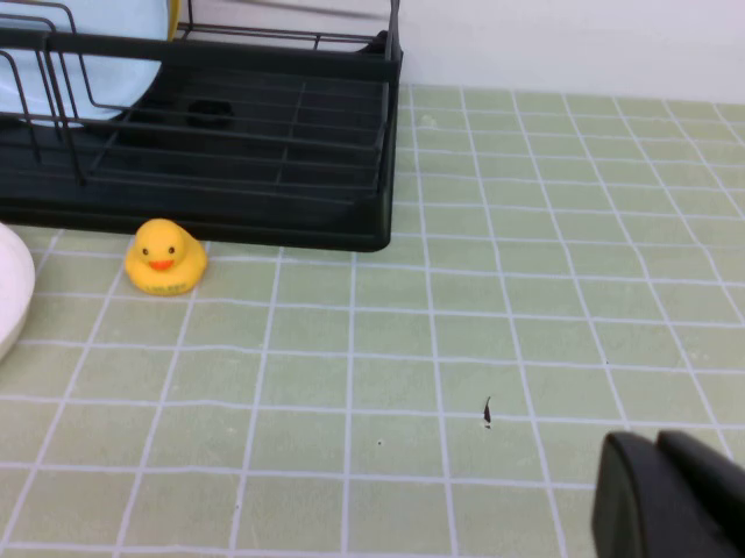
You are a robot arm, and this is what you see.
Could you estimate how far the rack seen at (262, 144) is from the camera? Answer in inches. 21.0 in
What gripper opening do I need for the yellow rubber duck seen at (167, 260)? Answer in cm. 4.4 cm
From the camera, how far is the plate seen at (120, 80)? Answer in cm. 51.8 cm
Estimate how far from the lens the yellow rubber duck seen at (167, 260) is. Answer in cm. 41.6 cm
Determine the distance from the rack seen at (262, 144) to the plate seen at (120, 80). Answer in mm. 110 mm
